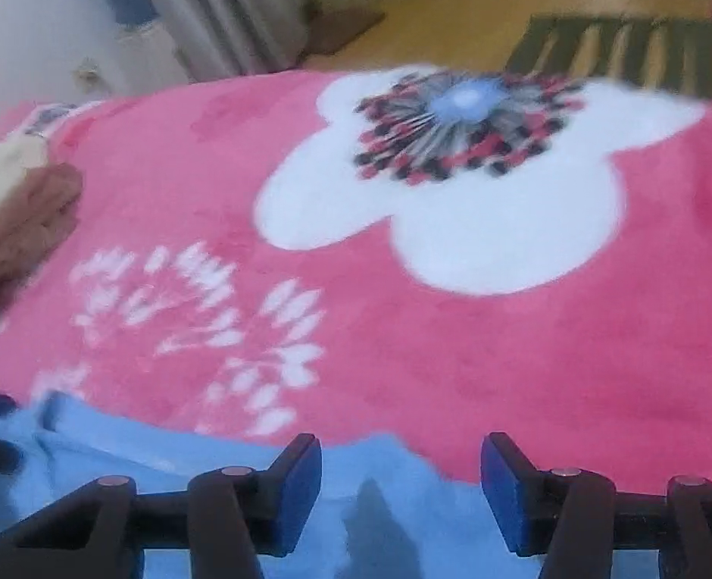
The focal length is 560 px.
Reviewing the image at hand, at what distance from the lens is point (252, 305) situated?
26.7cm

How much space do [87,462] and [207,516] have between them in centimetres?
19.3

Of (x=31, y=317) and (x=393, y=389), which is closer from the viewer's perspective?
(x=393, y=389)

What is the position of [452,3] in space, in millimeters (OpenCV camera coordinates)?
(280, -886, 1563)

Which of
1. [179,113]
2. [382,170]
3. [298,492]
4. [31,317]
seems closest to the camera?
[298,492]

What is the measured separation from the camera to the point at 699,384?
162mm

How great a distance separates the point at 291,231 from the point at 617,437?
188mm

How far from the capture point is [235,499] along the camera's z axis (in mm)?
85

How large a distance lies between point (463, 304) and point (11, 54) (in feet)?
5.207

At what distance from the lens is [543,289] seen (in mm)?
211

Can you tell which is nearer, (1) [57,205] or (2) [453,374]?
(2) [453,374]

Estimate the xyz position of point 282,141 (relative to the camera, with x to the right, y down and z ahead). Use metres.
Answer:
(-0.047, -0.094, 0.348)

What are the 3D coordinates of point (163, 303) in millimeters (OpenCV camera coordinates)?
(-105, 7, 294)

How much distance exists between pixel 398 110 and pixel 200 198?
0.134 metres

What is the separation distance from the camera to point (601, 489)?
0.084 m

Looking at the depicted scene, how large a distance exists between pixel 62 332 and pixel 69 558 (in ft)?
0.984

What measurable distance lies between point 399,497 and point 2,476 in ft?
0.732

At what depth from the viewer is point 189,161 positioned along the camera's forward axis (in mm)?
381

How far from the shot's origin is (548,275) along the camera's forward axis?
214 millimetres

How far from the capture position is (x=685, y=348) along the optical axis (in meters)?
0.171

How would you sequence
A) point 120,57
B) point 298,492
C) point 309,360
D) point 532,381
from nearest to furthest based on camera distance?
point 298,492, point 532,381, point 309,360, point 120,57

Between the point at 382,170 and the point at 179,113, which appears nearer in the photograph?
the point at 382,170

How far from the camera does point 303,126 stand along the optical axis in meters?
0.349
